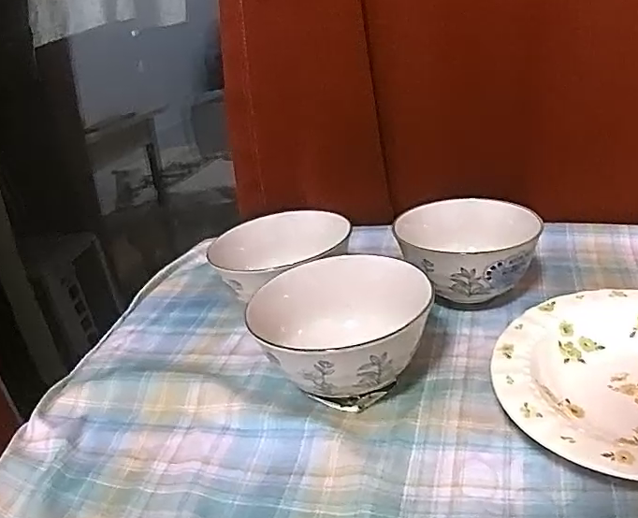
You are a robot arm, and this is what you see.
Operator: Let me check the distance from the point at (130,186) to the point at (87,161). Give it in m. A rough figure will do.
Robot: roughly 1.27 metres
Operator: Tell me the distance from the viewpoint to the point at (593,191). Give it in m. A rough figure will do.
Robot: roughly 0.57 metres
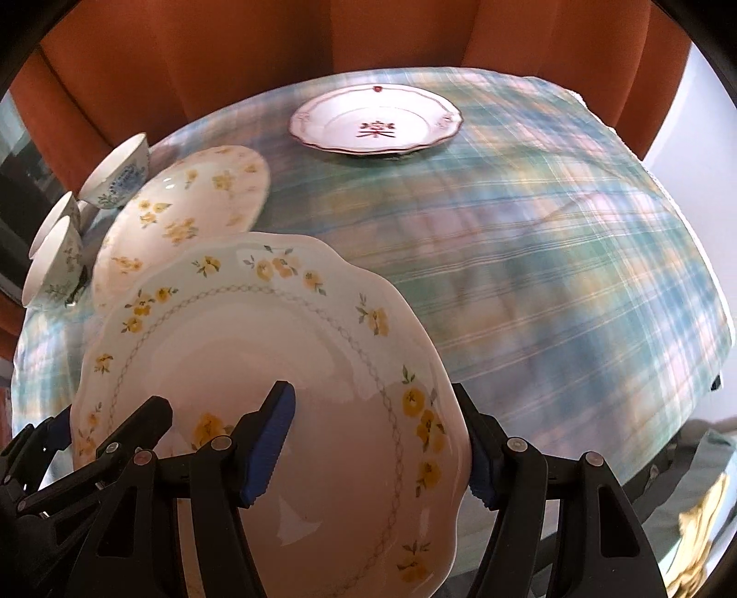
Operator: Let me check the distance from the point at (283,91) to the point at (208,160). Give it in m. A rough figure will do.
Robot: roughly 0.21 metres
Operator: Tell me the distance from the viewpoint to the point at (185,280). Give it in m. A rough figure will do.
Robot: roughly 0.13 metres
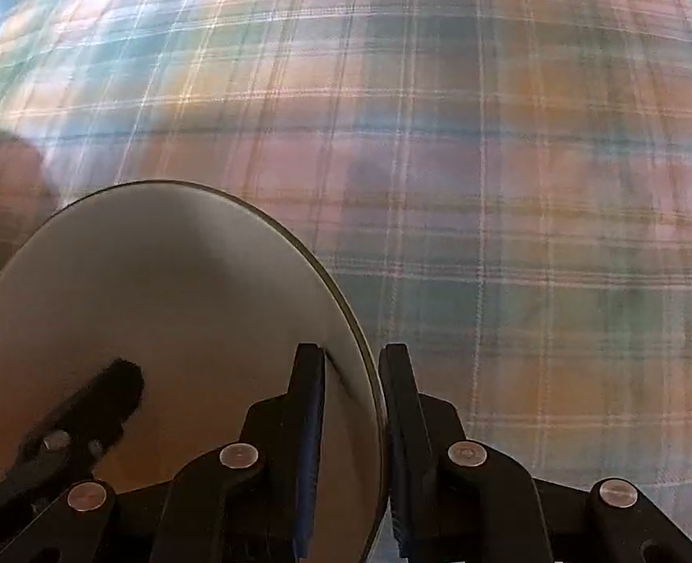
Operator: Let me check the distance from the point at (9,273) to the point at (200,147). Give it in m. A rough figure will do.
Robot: roughly 0.11 metres
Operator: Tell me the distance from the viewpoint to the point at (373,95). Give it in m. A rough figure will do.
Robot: roughly 0.19 metres
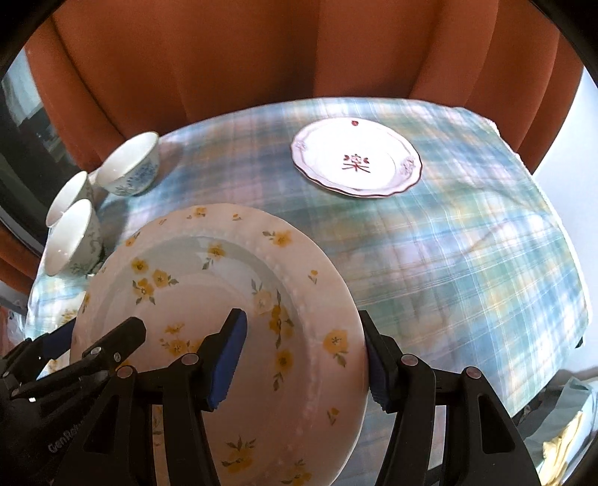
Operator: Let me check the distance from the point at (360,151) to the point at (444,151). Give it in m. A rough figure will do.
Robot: roughly 0.17 metres
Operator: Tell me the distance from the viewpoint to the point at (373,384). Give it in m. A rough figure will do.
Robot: roughly 0.08 metres
